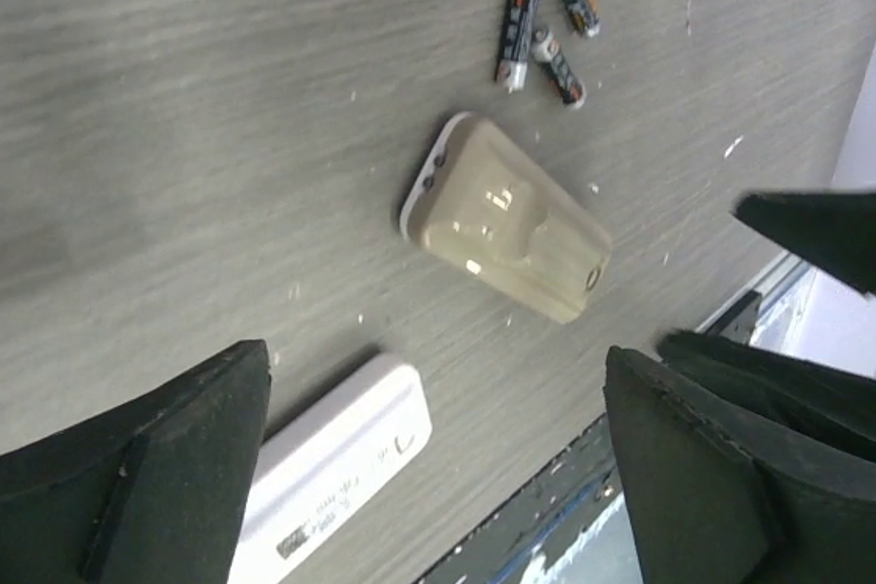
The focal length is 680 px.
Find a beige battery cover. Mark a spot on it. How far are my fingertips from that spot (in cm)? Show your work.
Where the fingertips would meet: at (432, 357), depth ≈ 14.9 cm
Beige battery cover: at (489, 216), depth ≈ 24.4 cm
Forward = object depth - fingertip depth = 24.4 - 14.9 = 9.5 cm
Right of the fingertips ≈ 1.9 cm
Down from the fingertips ≈ -3.9 cm
Total distance = √(forward² + right² + down²) = √(9.5² + 1.9² + (-3.9)²) = 10.4 cm
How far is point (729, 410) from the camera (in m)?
0.102
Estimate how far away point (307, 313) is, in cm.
22.0
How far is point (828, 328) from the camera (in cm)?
77.6
